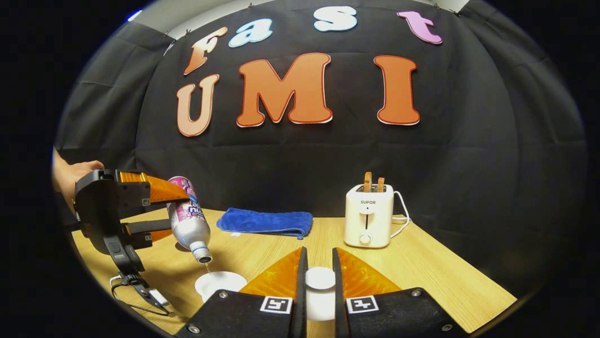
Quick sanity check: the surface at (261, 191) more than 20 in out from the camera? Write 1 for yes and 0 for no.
1

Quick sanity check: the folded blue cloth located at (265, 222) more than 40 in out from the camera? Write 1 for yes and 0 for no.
0

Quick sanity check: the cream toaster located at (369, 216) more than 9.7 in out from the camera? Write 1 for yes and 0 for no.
1

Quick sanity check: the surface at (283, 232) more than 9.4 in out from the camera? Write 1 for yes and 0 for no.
1

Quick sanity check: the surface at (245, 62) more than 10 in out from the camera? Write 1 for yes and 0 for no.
1

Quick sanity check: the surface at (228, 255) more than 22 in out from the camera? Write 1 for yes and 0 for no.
0

